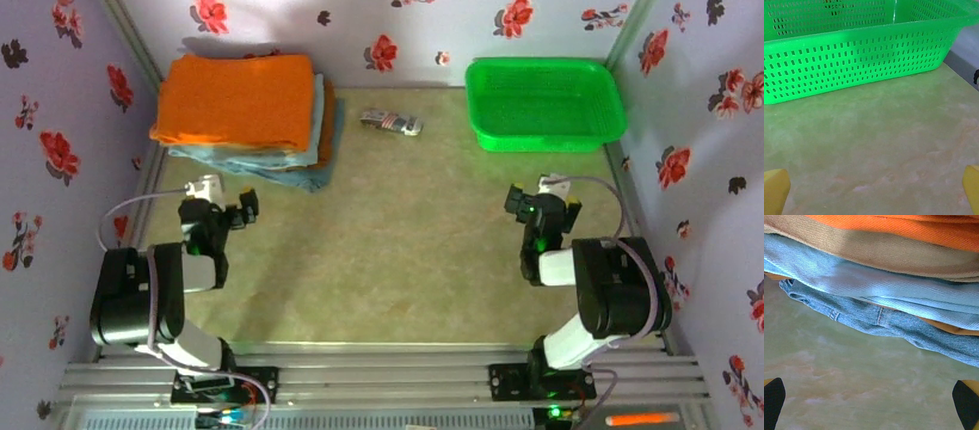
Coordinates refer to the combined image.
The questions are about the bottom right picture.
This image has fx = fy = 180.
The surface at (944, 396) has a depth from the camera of 6.8 in.
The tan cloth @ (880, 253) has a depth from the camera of 5.4 in.
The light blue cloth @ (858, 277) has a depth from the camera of 6.0 in.
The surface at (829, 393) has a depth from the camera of 6.5 in.
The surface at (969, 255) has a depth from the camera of 5.5 in.
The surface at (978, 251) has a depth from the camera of 5.1 in.
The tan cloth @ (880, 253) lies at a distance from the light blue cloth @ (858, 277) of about 1.1 in.
